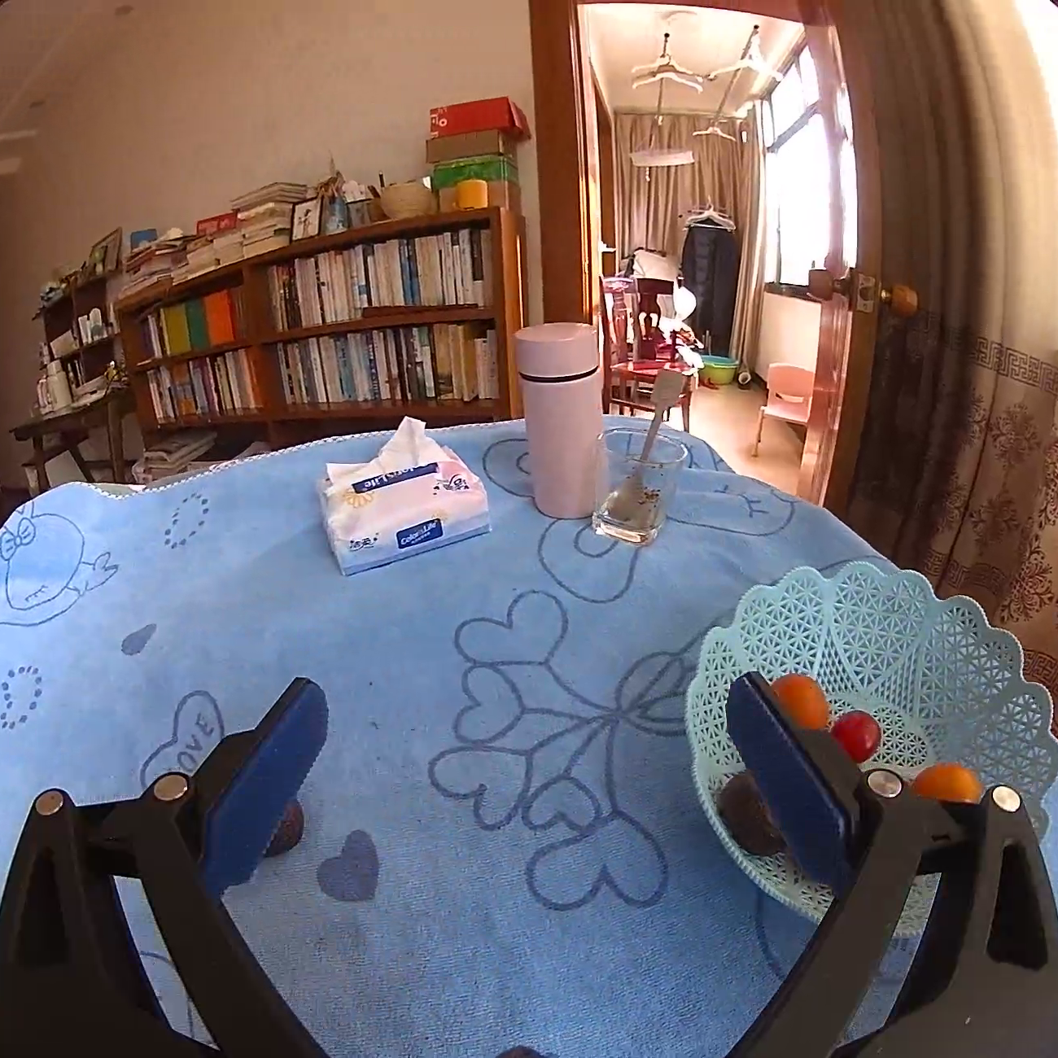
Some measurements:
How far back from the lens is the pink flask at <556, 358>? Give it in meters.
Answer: 0.354 m from the camera.
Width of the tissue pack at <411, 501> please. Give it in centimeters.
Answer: 12.3 cm wide.
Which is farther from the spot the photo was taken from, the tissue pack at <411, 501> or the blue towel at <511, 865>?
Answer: Farther: the tissue pack
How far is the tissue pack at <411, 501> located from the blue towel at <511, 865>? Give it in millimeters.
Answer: roughly 266 mm
